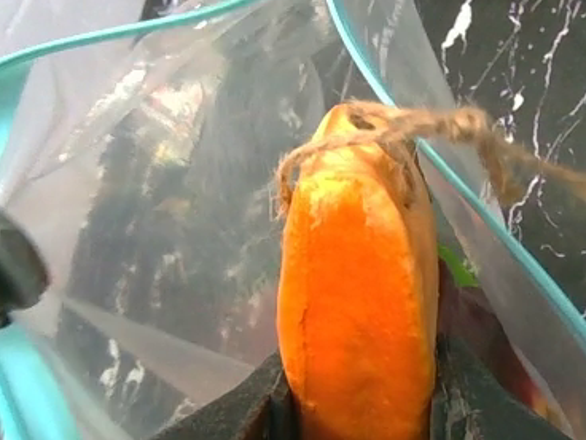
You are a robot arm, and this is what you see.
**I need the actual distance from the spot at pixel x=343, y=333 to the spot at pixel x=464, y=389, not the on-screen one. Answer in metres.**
0.020

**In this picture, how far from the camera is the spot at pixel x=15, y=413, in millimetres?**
148

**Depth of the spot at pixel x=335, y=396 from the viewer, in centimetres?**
10.8

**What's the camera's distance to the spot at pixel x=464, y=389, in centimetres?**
10.1

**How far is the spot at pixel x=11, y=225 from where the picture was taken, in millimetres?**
135

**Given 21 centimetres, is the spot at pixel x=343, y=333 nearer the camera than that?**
yes

